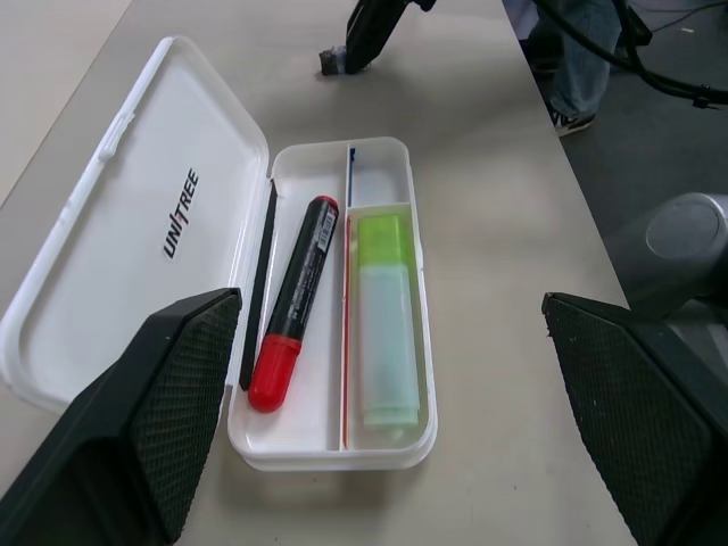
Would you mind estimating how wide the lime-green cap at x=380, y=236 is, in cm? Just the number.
2.4

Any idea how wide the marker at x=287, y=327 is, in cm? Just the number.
1.6

